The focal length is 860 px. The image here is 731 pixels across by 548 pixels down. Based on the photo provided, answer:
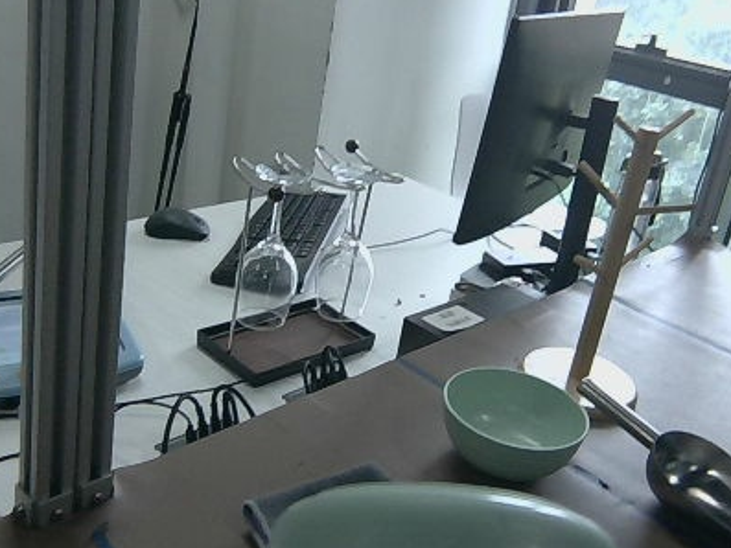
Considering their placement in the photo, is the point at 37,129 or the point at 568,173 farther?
the point at 568,173

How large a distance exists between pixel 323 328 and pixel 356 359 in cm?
7.3

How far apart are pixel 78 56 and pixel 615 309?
0.86m

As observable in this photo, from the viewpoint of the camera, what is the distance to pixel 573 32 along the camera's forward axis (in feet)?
4.30

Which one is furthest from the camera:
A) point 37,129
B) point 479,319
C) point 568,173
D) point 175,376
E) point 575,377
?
point 568,173

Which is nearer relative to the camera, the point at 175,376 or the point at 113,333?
the point at 113,333

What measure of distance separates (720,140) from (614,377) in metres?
0.64

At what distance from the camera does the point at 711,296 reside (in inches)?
50.31

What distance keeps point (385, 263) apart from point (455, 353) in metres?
0.48

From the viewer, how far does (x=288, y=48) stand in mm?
2565

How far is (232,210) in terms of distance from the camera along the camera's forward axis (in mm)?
1597

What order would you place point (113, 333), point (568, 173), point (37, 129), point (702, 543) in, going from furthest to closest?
point (568, 173) > point (702, 543) > point (113, 333) > point (37, 129)

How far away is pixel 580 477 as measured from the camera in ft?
2.63

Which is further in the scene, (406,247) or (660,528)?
(406,247)

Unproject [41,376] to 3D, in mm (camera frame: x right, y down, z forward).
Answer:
(-220, 69, 582)

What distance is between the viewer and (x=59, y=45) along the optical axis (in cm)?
50.6

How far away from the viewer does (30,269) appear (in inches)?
21.91

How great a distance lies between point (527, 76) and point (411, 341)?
405mm

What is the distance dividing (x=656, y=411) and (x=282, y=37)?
6.330ft

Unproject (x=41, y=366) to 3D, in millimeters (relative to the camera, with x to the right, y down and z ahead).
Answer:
(-219, 63, 580)

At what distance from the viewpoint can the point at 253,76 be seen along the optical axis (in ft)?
8.78

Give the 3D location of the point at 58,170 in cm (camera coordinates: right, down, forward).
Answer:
(-19.2, -6.5, 53.3)

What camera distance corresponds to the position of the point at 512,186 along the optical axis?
130.6 cm
